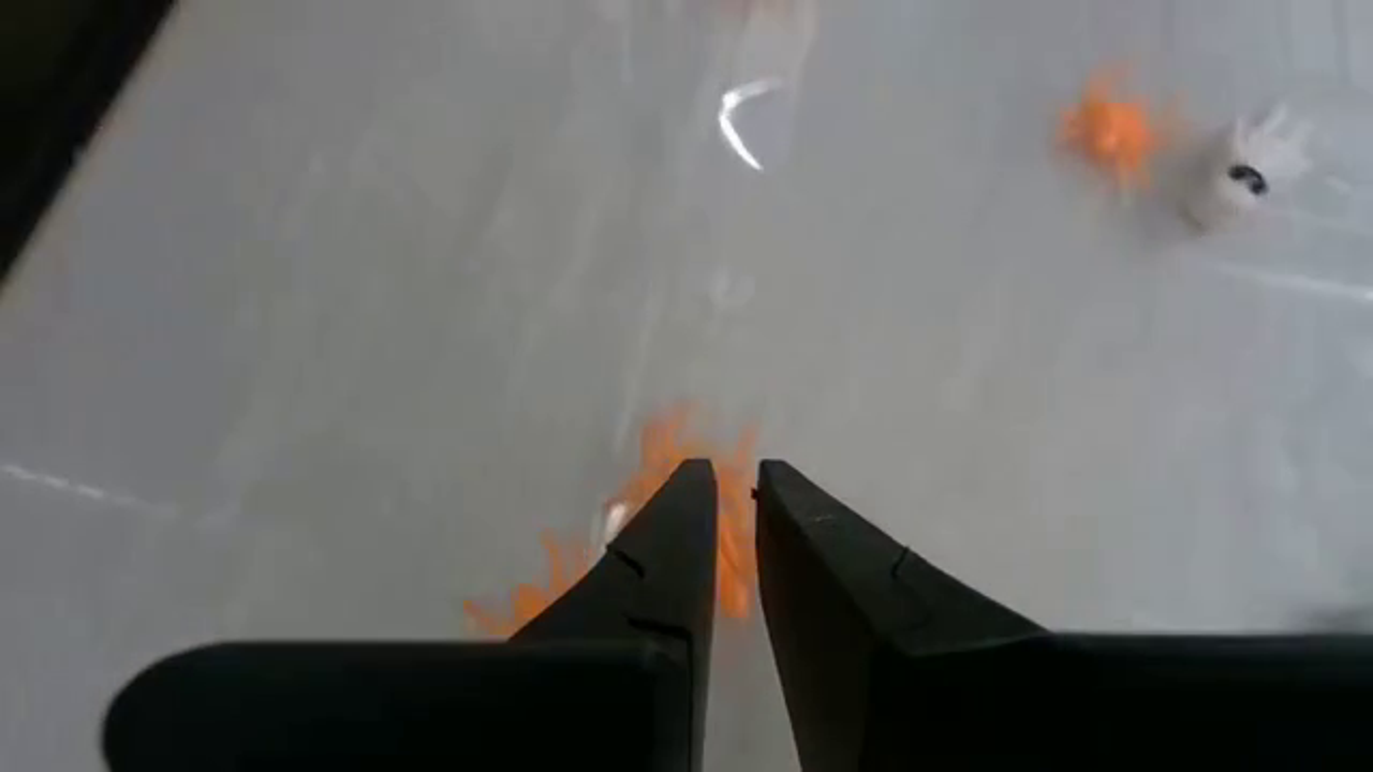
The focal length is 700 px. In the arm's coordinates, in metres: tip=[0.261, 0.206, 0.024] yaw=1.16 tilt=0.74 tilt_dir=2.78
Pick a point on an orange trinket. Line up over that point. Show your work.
Orange trinket: at (734, 532)
Where the gripper would land: (741, 532)
Error right in the image: about -0.002 m
Error up in the image: about -0.001 m
Image right, in the arm's axes = (cos(yaw), sin(yaw)) = (cos(1.16), sin(1.16)) = (0.399, 0.917)
Image up, in the arm's axes = (-sin(yaw), cos(yaw)) = (-0.917, 0.399)
Move = error right * image right + error up * image up = -0.002 * (0.399, 0.917) + (-0.001) * (-0.917, 0.399) = (0.000, -0.002) m
Goal = tip + move = (0.261, 0.206) + (0.000, -0.002) = (0.261, 0.204) m
Distance to move = sqrt(0.000^2 + (-0.002)^2) = 0.002 m
Lined up before moving (within 0.02 m)? 0.002 < 0.02, so yes
